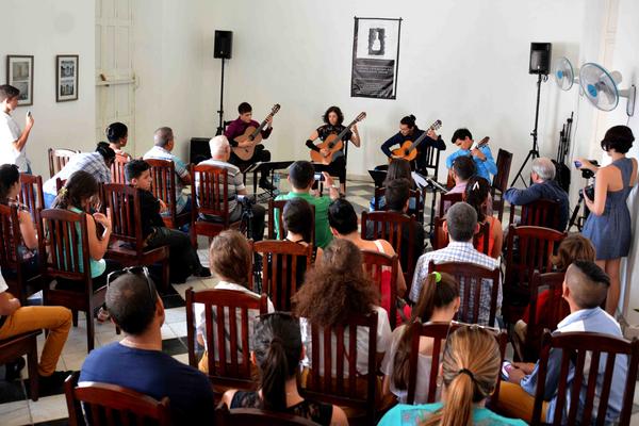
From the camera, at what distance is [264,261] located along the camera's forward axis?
3760mm

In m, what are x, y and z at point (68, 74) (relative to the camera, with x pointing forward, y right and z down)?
(7.83, -2.70, -1.50)

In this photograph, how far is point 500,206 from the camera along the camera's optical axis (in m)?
7.14

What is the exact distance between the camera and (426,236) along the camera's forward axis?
7.40m

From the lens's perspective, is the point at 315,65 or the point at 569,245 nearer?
the point at 569,245

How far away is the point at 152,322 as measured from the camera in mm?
2463

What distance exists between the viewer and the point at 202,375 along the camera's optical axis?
240 centimetres

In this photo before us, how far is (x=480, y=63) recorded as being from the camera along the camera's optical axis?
10023 millimetres

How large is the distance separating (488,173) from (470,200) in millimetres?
2856

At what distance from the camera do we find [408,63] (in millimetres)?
10312

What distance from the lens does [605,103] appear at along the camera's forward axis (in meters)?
5.54

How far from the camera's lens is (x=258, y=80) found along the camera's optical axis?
11.0 meters

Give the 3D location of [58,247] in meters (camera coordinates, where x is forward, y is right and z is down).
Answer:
(4.23, -1.52, 0.20)

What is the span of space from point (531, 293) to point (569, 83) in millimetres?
4803

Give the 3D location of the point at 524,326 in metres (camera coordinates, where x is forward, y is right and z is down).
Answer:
(3.88, 1.09, 0.61)

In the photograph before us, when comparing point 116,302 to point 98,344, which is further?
point 98,344

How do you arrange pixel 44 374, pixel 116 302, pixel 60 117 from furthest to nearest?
pixel 60 117 > pixel 44 374 > pixel 116 302

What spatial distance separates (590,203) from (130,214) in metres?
3.20

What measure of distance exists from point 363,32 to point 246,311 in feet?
26.3

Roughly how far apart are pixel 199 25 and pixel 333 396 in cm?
880

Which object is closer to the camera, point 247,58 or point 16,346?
point 16,346

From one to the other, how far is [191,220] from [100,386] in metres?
4.32

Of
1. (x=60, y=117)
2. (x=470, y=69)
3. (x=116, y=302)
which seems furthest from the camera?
(x=470, y=69)
